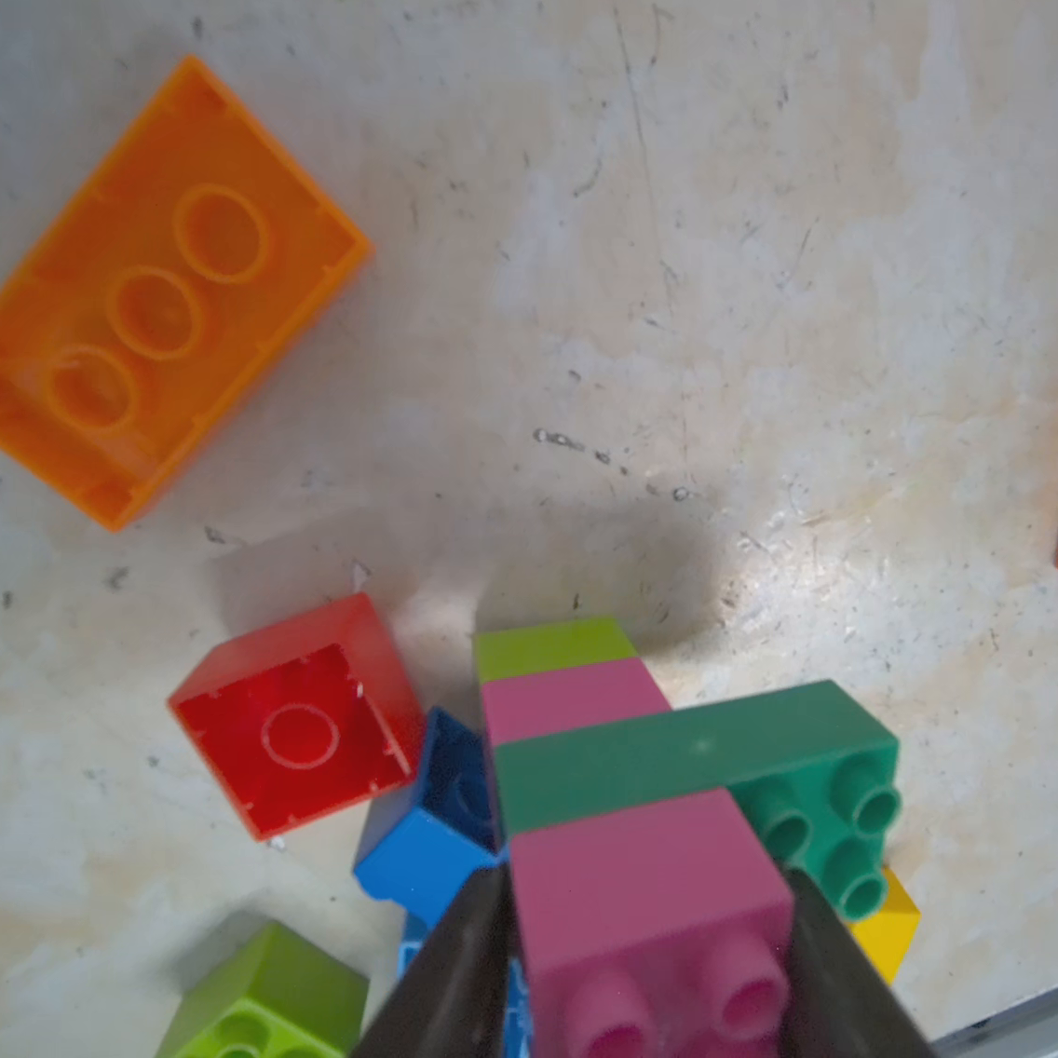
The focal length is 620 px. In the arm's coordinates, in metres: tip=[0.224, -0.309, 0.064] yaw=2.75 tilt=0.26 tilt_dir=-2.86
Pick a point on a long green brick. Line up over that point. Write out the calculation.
Long green brick: at (570, 644)
Going straight down, the gripper lands at: (574, 694)
Error right in the picture ≈ -0.002 m
Error up in the picture ≈ 0.018 m
Picture right, in the arm's axes = (cos(yaw), sin(yaw)) = (cos(2.75), sin(2.75)) = (-0.924, 0.382)
Picture up, in the arm's axes = (-sin(yaw), cos(yaw)) = (-0.382, -0.924)
Move = error right × picture right + error up × picture up = -0.002 × (-0.924, 0.382) + 0.018 × (-0.382, -0.924) = (-0.005, -0.017) m
Goal = tip + move = (0.224, -0.309) + (-0.005, -0.017) = (0.219, -0.326) m
Length of the move = √((-0.005)² + (-0.017)²) = 0.018 m
Lined up before moving (within 0.02 m)? 0.018 < 0.02, so yes
